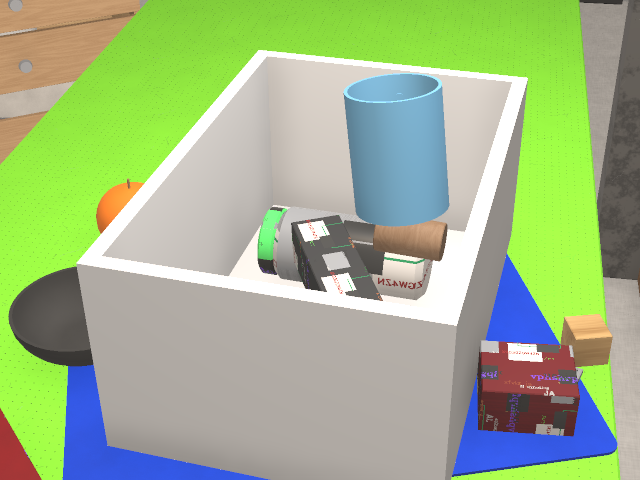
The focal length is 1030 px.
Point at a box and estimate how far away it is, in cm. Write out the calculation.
Location: (527, 388)
Edge pixels: (477, 385), (578, 391)
Size in pixels = sqrt((578 - 477)**2 + (391 - 385)**2) = 101 px
Actual size ~ 7.5 cm
Depth = focal length * actual size / size in pixels = 1030 * 7.5 / 101 = 76.5 cm
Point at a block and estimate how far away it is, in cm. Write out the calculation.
Location: (587, 339)
Edge pixels: (560, 342), (612, 338)
Size in pixels = sqrt((612 - 560)**2 + (342 - 338)**2) = 52 px
Actual size ~ 4.6 cm
Depth = focal length * actual size / size in pixels = 1030 * 4.6 / 52 = 91.1 cm
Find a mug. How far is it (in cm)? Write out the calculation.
Location: (397, 148)
Edge pixels: (392, 74), (401, 225)
Size in pixels = sqrt((401 - 392)**2 + (225 - 74)**2) = 151 px
Actual size ~ 13.3 cm
Depth = focal length * actual size / size in pixels = 1030 * 13.3 / 151 = 90.7 cm
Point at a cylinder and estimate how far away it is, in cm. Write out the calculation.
Location: (412, 240)
Edge pixels: (374, 230), (445, 242)
Size in pixels = sqrt((445 - 374)**2 + (242 - 230)**2) = 72 px
Actual size ~ 6.1 cm
Depth = focal length * actual size / size in pixels = 1030 * 6.1 / 72 = 87.3 cm
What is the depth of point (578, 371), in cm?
84.7
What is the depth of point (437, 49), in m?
1.435
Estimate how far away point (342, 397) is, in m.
0.694
